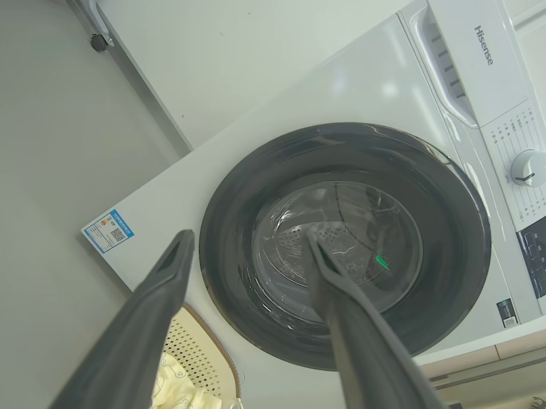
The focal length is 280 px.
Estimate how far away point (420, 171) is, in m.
0.411
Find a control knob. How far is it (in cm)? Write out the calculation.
Location: (530, 168)
Opposite edges: (529, 186), (535, 150)
Apparent span = √((535 - 529)² + (186 - 150)²) = 36 px
True span ≈ 5.1 cm
Depth = focal length × true span / apparent span = 280 × 5.1 / 36 = 39.7 cm
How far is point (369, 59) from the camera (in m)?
0.385
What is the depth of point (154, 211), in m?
0.513
